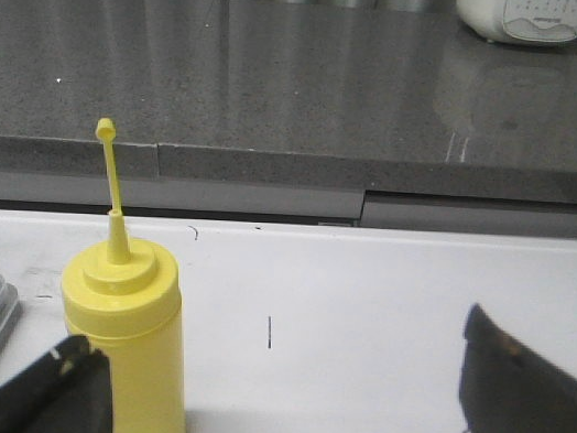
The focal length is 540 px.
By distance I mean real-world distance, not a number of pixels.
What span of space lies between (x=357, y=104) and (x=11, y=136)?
0.393 meters

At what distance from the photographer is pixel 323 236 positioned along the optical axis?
1.981ft

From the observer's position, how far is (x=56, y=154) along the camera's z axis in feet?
1.801

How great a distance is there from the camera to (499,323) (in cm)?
51.8

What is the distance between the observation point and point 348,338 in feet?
1.588

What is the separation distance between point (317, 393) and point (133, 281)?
218 mm

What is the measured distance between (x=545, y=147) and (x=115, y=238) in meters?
0.519

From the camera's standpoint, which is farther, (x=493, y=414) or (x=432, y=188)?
(x=432, y=188)

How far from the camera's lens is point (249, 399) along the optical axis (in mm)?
422

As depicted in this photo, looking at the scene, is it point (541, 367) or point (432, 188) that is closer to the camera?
point (541, 367)

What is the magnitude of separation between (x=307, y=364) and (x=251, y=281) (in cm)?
11.1

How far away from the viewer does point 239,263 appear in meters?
0.553

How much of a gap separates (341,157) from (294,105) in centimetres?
13.1

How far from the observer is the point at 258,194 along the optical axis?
594 mm

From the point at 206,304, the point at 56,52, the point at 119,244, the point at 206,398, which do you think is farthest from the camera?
the point at 56,52

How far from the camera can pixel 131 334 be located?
274 mm

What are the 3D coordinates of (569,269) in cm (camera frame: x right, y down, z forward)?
(30.1, 5.7, 59.6)

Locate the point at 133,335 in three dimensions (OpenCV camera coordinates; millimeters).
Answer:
(-79, 61, 275)

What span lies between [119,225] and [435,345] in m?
0.324

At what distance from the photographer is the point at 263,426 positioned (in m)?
0.404

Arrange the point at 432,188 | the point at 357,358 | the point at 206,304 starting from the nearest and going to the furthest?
the point at 357,358
the point at 206,304
the point at 432,188

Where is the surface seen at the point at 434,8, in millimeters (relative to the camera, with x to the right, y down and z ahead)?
(283, -405, 1077)

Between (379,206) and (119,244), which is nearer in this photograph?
(119,244)
